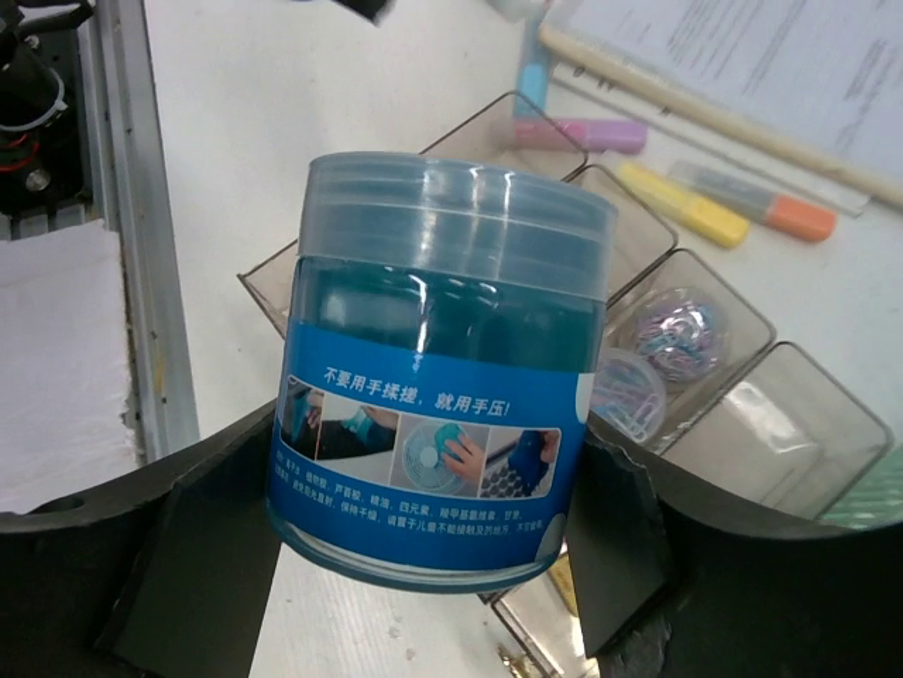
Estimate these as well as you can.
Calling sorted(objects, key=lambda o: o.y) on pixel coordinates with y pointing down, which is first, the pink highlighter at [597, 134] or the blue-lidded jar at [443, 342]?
the pink highlighter
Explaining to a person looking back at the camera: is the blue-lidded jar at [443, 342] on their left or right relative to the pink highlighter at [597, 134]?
right
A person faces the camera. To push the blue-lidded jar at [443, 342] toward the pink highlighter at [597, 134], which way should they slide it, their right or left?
left
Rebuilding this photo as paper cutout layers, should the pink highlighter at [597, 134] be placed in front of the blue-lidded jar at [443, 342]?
no
